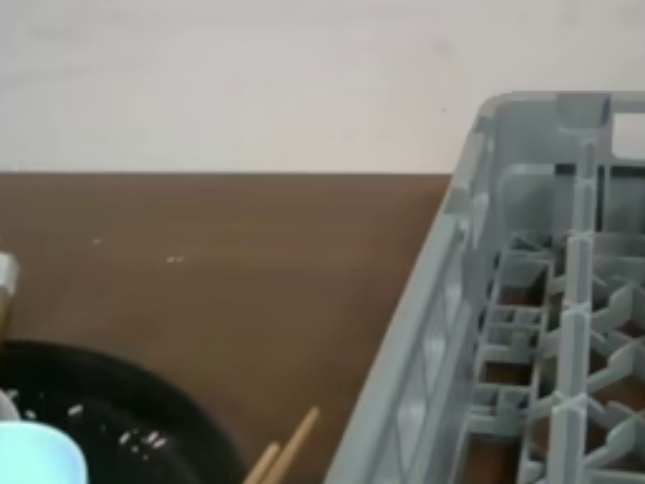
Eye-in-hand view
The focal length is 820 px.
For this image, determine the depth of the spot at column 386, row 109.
62.0 cm

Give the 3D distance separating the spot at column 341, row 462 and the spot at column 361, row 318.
25.3 cm

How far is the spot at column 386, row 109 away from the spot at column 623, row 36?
17.7 cm

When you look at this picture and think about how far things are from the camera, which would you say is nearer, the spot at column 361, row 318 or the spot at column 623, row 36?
The spot at column 361, row 318

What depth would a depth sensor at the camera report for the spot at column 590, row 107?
45.8 cm

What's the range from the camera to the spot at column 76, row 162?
70.4 cm

